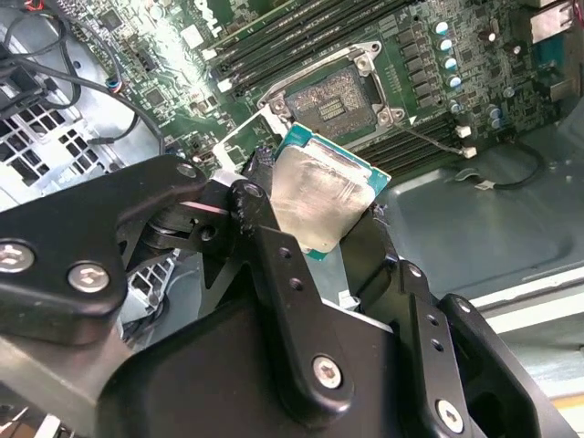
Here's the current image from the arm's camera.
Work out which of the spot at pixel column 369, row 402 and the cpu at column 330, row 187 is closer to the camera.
Pretty sure it's the spot at pixel column 369, row 402.
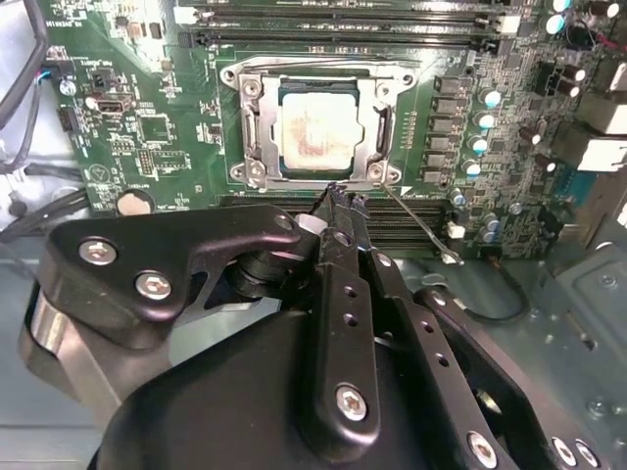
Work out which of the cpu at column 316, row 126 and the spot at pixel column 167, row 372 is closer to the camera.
Pretty sure it's the spot at pixel column 167, row 372.
